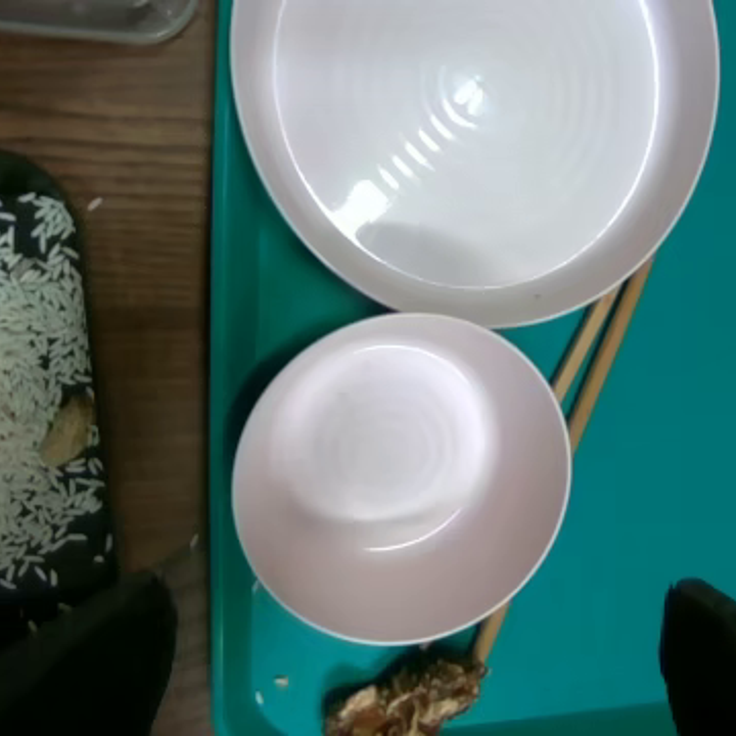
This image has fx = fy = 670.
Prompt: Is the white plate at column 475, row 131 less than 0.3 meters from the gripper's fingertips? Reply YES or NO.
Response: YES

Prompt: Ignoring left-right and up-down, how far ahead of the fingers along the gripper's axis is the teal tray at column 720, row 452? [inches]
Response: about 7.7 inches

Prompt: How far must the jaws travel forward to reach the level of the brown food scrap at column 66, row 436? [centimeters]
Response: about 13.6 centimeters

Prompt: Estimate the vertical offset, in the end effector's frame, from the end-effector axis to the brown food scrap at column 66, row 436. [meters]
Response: down 0.056 meters

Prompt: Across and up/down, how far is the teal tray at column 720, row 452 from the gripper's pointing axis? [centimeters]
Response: right 14.3 centimeters; down 10.2 centimeters

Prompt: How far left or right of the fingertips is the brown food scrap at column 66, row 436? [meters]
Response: left 0.129 meters

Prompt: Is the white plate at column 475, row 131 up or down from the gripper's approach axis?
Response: up

